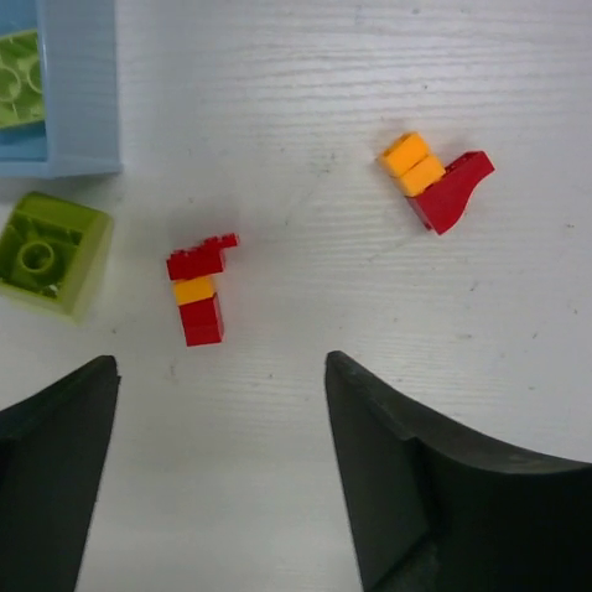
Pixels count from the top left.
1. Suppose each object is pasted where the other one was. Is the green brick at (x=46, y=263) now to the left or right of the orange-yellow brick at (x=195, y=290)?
Right
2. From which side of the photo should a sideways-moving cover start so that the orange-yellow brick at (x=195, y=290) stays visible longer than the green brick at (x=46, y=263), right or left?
Left
